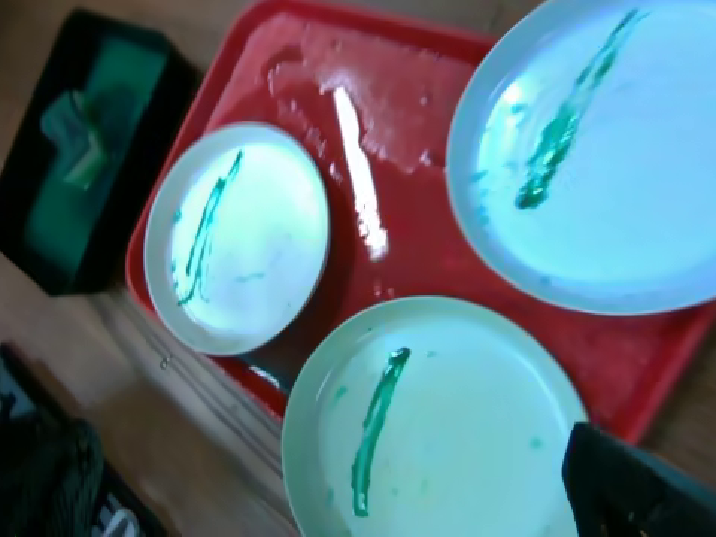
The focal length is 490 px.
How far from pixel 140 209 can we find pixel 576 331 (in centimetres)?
38.3

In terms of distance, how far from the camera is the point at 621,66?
0.271 meters

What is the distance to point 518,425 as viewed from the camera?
0.288m

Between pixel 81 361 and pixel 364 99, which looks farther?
pixel 81 361

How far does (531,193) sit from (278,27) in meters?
0.262

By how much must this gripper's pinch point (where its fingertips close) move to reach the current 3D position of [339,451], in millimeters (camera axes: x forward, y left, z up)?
(230, 8, -88)

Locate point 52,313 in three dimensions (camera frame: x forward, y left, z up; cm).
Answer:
(49.1, 32.1, -4.8)

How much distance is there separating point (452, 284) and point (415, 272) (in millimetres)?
27

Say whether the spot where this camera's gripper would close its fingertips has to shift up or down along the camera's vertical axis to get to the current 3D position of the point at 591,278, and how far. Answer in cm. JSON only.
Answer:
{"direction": "up", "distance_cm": 2.9}

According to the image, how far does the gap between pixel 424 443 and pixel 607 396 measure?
11.0 centimetres

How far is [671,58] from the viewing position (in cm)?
26.0

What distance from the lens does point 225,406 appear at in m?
0.381

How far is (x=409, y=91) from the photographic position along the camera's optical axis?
348 mm

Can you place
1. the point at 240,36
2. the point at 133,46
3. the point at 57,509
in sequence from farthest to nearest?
the point at 133,46
the point at 240,36
the point at 57,509

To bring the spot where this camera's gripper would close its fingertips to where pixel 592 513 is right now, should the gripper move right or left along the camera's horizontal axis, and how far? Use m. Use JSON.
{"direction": "right", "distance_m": 0.047}

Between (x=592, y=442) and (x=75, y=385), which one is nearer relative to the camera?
(x=592, y=442)

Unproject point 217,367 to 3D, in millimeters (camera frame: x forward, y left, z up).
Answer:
(377, 112, -78)

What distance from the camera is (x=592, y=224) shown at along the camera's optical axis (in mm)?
278

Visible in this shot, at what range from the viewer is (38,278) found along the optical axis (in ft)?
1.654

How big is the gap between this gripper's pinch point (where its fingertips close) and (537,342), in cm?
21.6

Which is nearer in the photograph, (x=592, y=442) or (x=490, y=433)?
(x=592, y=442)

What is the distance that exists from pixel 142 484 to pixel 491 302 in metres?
0.331

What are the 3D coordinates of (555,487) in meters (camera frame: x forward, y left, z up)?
(0.275, -0.110, -0.122)

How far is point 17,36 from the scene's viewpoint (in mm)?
596

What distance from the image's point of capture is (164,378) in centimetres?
41.3

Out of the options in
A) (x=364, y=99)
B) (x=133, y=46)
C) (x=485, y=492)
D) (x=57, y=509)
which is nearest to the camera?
(x=57, y=509)

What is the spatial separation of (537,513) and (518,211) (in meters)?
0.174
